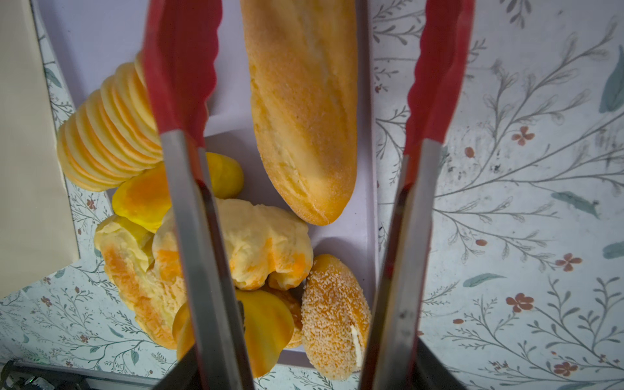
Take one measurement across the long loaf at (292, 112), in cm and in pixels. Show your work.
Physical span ~ 6.6 cm
Edge pixels: (252, 113), (356, 111)
Apparent span = sqrt((356 - 252)**2 + (113 - 111)**2) = 104 px
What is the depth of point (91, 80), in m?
0.20
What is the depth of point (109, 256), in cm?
20.9
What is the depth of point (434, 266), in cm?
19.1
